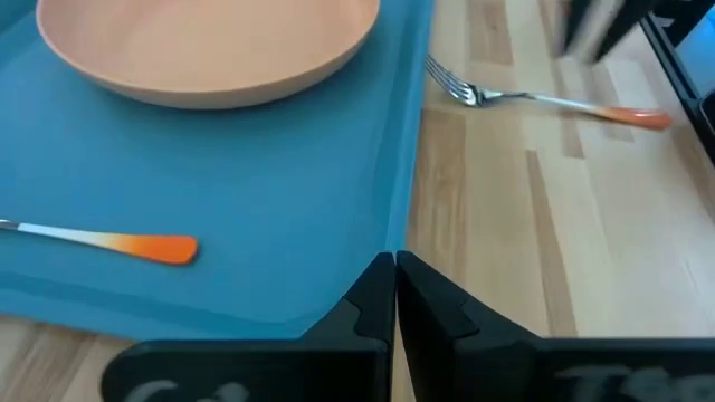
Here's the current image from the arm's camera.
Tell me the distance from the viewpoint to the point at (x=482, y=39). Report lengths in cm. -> About 34.8 cm from the camera.
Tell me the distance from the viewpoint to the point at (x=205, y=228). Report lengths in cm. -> About 20.9 cm from the camera.
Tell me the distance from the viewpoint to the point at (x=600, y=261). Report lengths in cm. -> About 22.3 cm from the camera.
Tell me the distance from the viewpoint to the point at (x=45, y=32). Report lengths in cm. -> About 24.4 cm from the camera.
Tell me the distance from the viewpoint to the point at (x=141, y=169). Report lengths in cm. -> About 22.6 cm from the camera.
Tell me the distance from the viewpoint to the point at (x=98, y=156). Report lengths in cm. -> About 22.8 cm from the camera.
